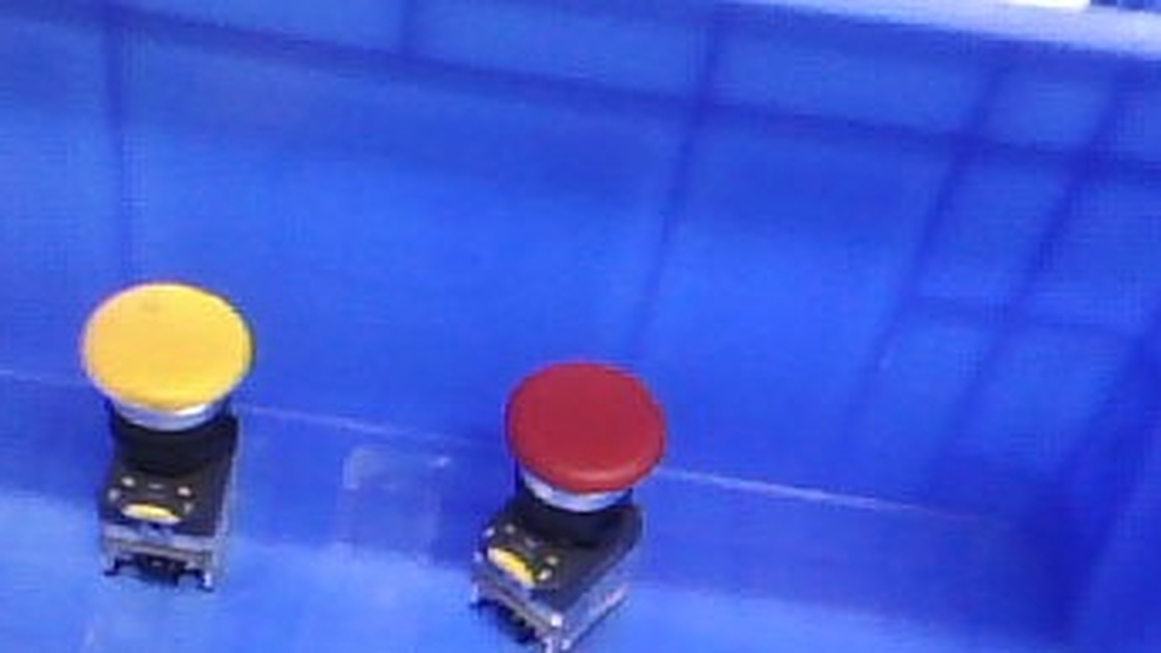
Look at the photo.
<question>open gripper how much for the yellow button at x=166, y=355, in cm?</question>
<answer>3.9 cm</answer>
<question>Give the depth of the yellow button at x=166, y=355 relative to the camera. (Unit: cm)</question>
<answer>38.4 cm</answer>
